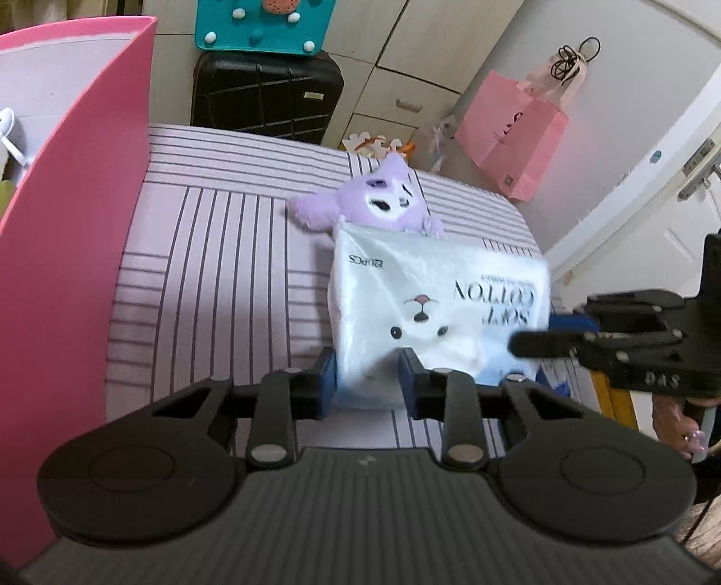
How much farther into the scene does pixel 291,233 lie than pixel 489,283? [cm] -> Approximately 3.9cm.
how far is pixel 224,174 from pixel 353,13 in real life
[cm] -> Approximately 82.1cm.
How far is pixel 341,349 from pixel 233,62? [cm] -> Approximately 71.6cm.
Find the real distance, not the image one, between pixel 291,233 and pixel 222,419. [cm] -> Approximately 15.9cm.
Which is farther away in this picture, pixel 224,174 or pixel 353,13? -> Pixel 353,13.
